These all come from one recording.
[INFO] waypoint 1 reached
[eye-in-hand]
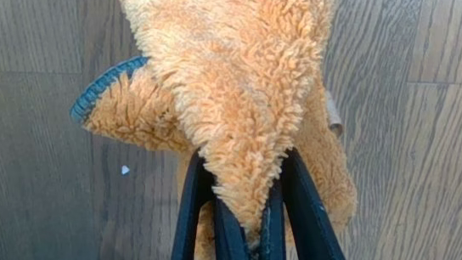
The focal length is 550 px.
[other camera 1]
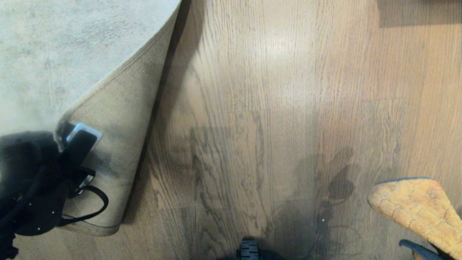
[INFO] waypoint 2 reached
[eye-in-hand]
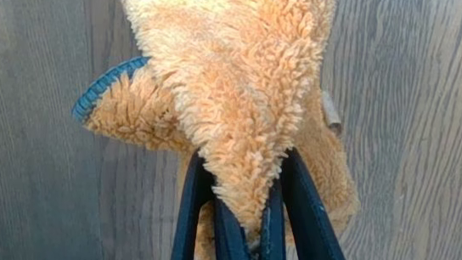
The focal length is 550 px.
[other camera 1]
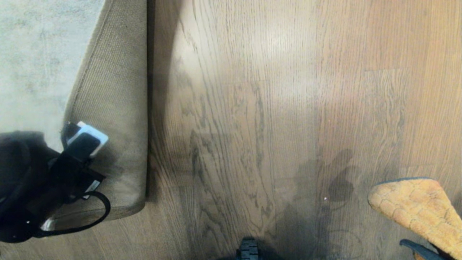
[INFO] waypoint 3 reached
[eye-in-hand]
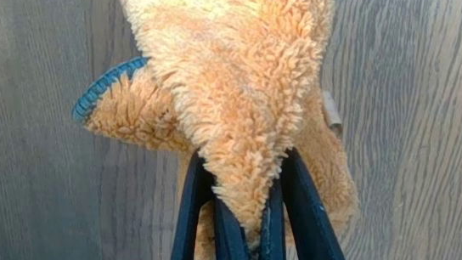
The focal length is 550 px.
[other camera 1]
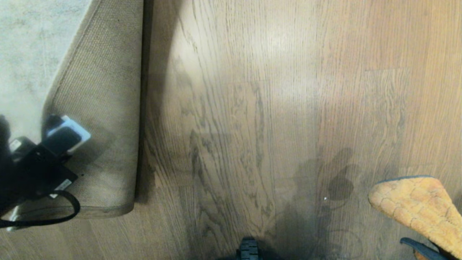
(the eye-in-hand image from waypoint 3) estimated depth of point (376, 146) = 43.7 cm
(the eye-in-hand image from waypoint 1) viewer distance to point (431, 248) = 47.2 cm
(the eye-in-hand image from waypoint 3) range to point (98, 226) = 46.5 cm
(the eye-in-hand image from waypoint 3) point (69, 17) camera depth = 40.7 cm
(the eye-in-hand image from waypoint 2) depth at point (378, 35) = 40.8 cm
